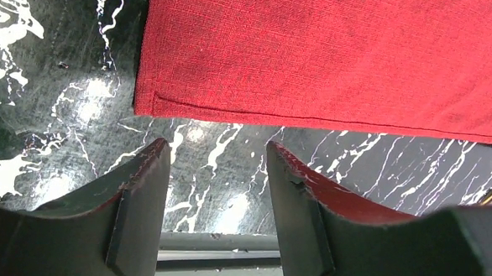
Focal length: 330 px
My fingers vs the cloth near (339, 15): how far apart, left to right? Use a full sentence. With respect to the gripper tips, the lateral displacement of the cloth is 0.076 metres right.
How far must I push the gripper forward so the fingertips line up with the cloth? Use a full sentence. Depth-wise, along the approach, the cloth lies in front of the fingers by 0.102 metres.
